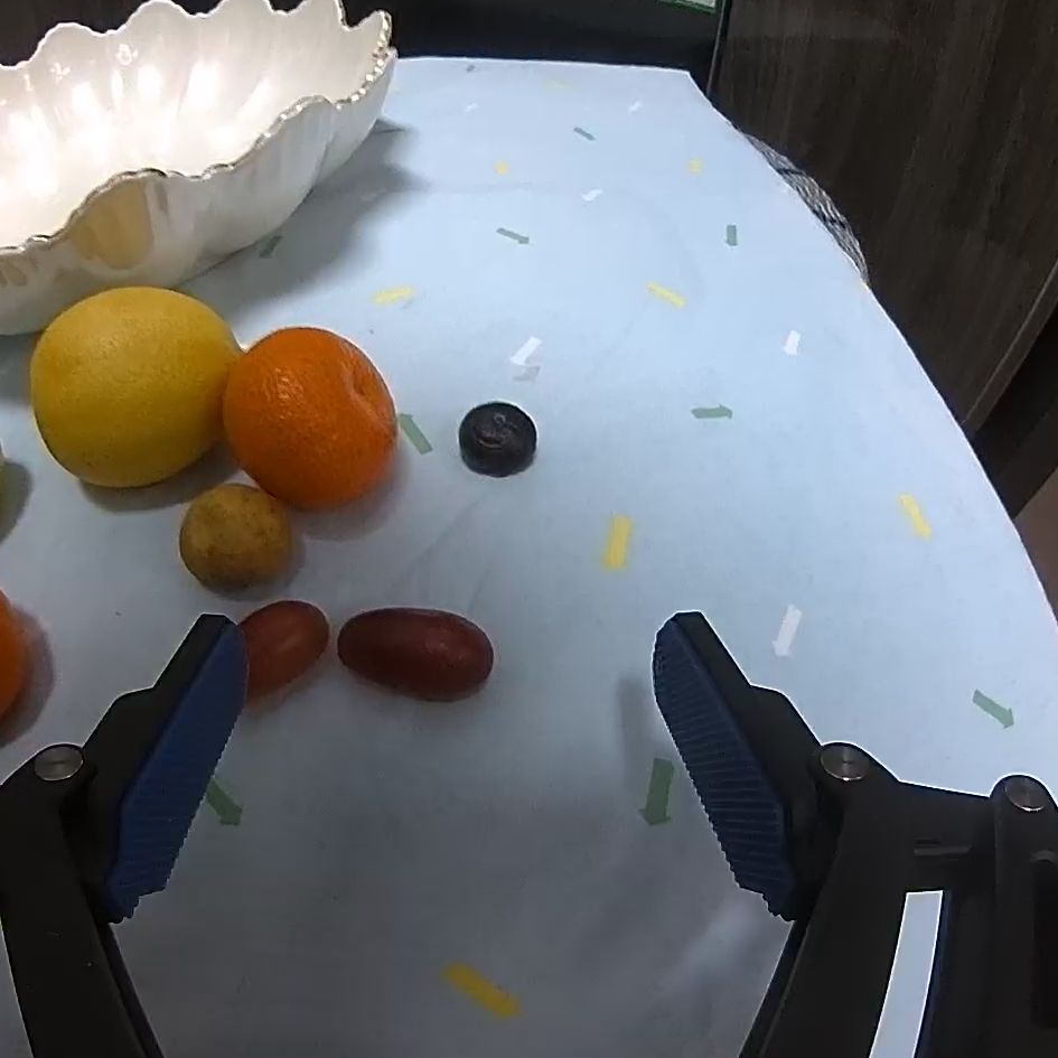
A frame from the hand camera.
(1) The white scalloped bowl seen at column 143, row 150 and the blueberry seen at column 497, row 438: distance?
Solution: around 0.274m
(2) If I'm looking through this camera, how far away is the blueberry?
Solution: around 0.181m
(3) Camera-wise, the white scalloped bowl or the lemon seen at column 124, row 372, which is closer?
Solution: the lemon
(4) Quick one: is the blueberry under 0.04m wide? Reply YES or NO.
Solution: YES
